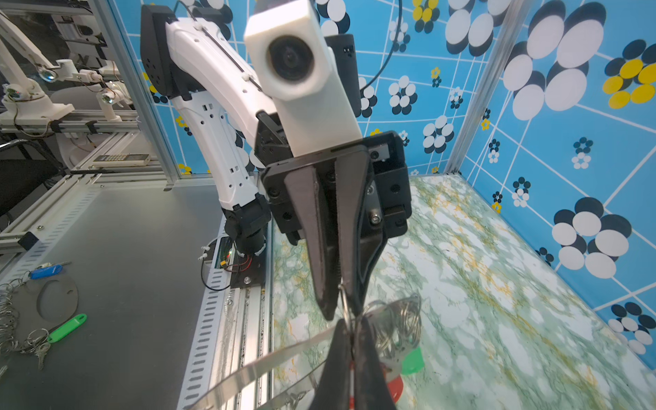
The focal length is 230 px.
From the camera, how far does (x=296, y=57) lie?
0.11 meters

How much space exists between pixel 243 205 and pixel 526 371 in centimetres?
60.9

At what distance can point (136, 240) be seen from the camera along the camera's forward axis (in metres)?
0.59

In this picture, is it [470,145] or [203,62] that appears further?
[470,145]

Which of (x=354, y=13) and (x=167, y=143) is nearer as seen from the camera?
(x=354, y=13)

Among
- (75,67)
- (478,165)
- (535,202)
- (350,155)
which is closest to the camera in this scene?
(350,155)

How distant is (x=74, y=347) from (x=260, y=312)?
0.948 feet

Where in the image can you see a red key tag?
(395,385)

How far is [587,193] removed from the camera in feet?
1.67

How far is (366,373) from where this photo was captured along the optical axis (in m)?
0.07

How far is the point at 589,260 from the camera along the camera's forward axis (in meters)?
0.52

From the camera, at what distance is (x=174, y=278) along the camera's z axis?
1.731 ft

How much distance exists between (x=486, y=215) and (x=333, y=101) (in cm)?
77.0

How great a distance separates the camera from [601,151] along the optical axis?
476 millimetres

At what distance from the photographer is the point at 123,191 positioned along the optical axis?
2.356 ft

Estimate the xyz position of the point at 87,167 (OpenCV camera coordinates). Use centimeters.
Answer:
(-73.7, -11.2, 79.0)

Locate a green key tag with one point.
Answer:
[412,360]

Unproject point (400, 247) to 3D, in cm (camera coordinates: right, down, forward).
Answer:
(19.6, 10.5, 60.4)

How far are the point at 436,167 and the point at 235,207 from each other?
80.1 cm
